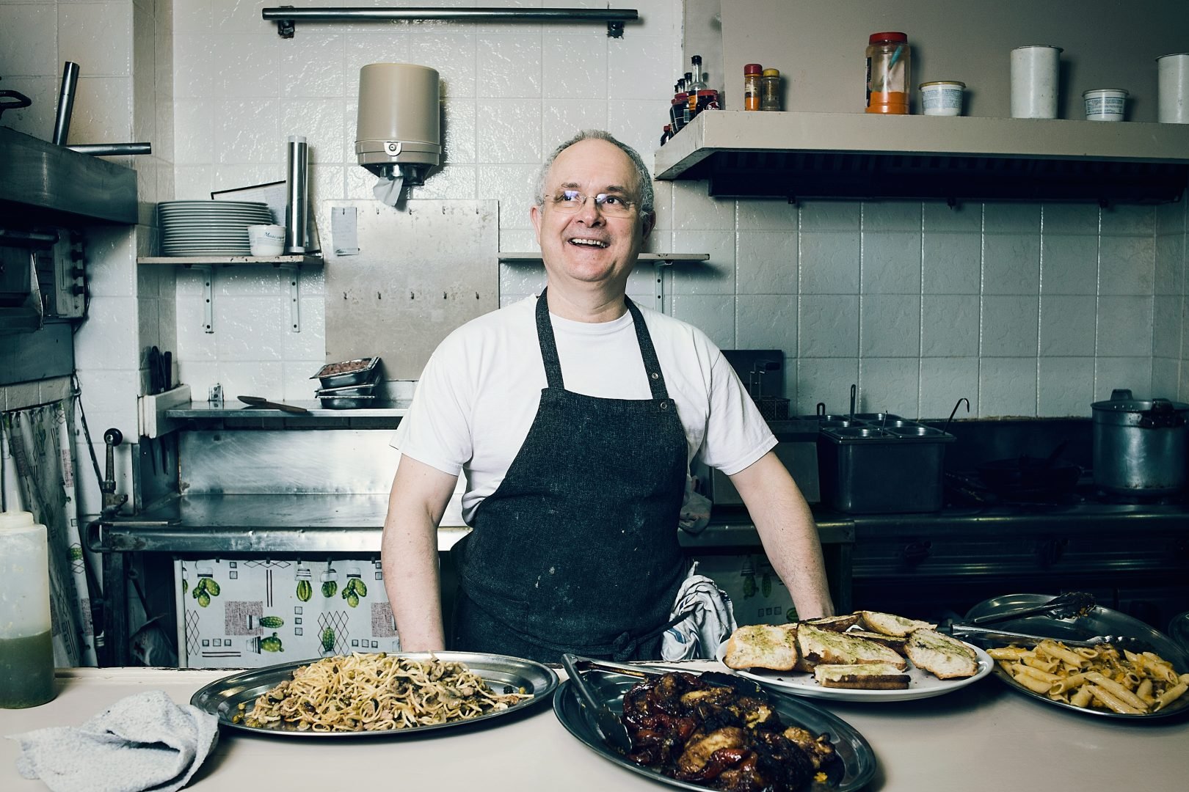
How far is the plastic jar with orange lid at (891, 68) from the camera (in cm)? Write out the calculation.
Opposite edges: (888, 32), (888, 113)
Actual size ≈ 25.1 cm
Size in the image = 113 − 32 = 81 px
Focal length ≈ 990 px
Depth = focal length × actual size ÷ size in the image = 990 × 25.1 ÷ 81 = 306.8 cm
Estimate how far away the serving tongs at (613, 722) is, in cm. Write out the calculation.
Opposite edges: (566, 673), (765, 699)
Actual size ≈ 25.9 cm
Size in the image = √((765 − 566)² + (699 − 673)²) = 201 px
Depth = focal length × actual size ÷ size in the image = 990 × 25.9 ÷ 201 = 127.6 cm
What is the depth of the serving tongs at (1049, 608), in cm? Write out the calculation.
Opposite edges: (954, 626), (1094, 598)
Actual size ≈ 23.2 cm
Size in the image = √((1094 − 954)² + (626 − 598)²) = 143 px
Depth = focal length × actual size ÷ size in the image = 990 × 23.2 ÷ 143 = 160.6 cm
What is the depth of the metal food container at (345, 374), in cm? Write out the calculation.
Opposite edges: (311, 378), (376, 368)
Actual size ≈ 23.1 cm
Size in the image = √((376 − 311)² + (378 − 368)²) = 66 px
Depth = focal length × actual size ÷ size in the image = 990 × 23.1 ÷ 66 = 346.5 cm
